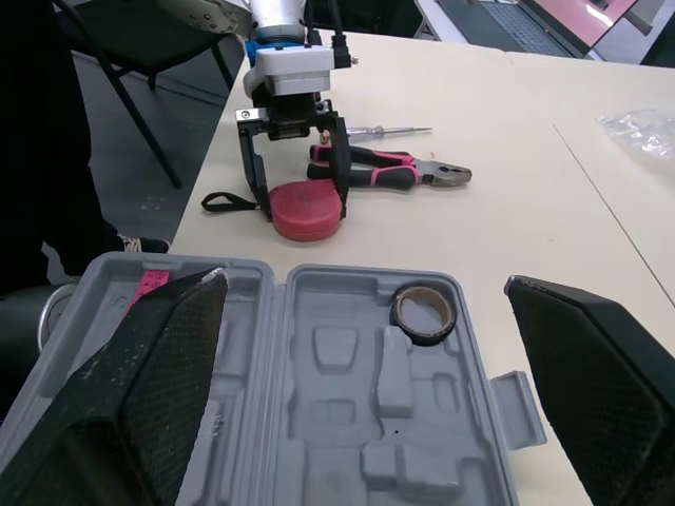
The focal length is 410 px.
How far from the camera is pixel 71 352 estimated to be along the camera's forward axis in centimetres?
23.2

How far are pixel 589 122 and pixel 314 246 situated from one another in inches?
16.44

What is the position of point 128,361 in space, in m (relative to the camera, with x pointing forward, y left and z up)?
(0.060, 0.031, -0.015)

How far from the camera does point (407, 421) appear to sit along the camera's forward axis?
0.225 meters

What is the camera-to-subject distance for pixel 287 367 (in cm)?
24.0

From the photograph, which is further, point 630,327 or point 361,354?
point 361,354

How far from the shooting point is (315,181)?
0.348 meters

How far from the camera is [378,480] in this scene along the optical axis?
20.2 centimetres

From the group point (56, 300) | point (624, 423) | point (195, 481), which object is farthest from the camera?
point (56, 300)

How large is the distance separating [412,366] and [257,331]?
0.095m

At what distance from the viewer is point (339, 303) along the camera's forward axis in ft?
0.912

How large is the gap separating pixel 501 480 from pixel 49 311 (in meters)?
0.313

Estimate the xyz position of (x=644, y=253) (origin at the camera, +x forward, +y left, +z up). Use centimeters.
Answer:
(35.8, -27.1, 0.3)

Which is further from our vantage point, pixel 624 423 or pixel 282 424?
pixel 282 424

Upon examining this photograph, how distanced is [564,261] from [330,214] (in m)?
0.199

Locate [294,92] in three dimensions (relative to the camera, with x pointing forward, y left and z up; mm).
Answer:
(280, 30, 112)

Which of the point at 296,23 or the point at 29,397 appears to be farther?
the point at 296,23

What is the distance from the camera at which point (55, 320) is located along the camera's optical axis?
11.65 inches

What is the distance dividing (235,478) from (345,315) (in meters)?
0.116

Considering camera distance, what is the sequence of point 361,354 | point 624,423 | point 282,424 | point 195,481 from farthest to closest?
point 361,354 → point 282,424 → point 195,481 → point 624,423

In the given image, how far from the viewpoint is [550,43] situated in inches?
35.37

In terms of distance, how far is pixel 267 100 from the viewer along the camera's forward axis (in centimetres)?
31.5

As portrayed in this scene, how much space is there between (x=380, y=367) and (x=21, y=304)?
0.257 m
